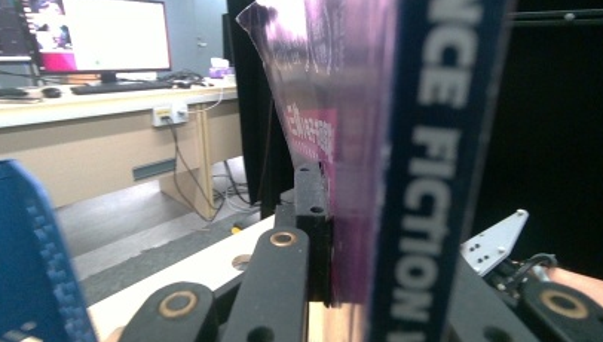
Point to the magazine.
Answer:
(421, 140)

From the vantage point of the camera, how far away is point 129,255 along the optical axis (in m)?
1.52

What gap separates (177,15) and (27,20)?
9.585ft

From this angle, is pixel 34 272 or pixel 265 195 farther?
pixel 265 195

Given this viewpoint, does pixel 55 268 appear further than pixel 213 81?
No

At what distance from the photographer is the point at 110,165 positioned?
1379 millimetres

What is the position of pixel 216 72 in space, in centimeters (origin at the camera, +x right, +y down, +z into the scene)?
(-54.9, -63.5, 205.2)

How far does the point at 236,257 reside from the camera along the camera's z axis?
0.57 meters

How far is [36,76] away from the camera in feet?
4.68

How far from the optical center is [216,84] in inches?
69.70

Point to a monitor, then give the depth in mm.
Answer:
(95, 36), 1499 mm

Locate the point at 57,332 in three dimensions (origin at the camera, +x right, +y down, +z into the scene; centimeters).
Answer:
(-20.8, 13.7, 27.0)

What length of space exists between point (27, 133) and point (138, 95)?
1.394 ft

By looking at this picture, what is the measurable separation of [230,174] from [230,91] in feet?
1.75

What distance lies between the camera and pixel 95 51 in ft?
4.97

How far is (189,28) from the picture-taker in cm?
407.1

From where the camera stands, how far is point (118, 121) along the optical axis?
1.35 metres

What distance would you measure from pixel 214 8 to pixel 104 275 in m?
3.87

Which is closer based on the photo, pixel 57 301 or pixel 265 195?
pixel 57 301
